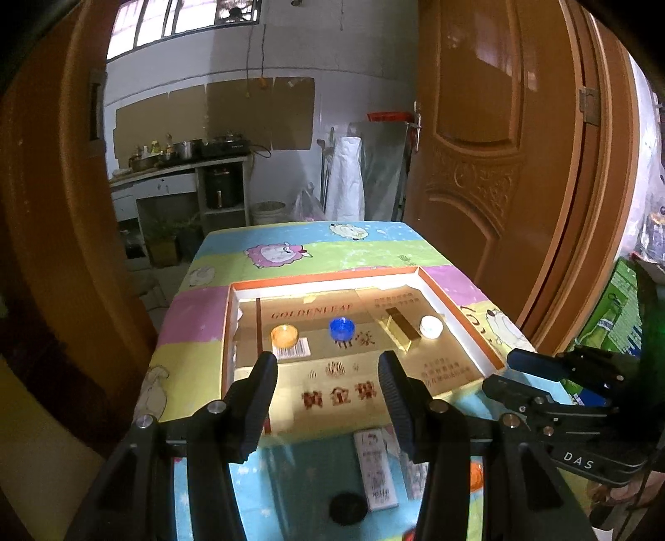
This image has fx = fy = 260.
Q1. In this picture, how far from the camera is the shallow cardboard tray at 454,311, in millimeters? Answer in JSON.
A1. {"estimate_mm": 324}

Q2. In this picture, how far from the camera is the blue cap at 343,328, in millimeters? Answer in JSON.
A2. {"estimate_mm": 299}

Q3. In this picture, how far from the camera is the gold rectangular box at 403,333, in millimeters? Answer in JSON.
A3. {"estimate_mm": 290}

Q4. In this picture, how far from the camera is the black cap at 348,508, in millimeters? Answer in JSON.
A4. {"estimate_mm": 143}

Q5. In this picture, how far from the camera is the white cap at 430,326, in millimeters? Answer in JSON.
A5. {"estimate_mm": 311}

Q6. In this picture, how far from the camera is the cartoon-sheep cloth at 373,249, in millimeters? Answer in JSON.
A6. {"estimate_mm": 533}

